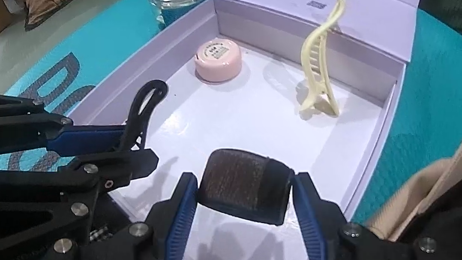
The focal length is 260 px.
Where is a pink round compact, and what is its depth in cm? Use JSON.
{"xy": [219, 58], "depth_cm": 27.2}
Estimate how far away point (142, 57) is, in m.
0.253
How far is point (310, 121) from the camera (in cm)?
24.1
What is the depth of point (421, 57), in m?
0.289
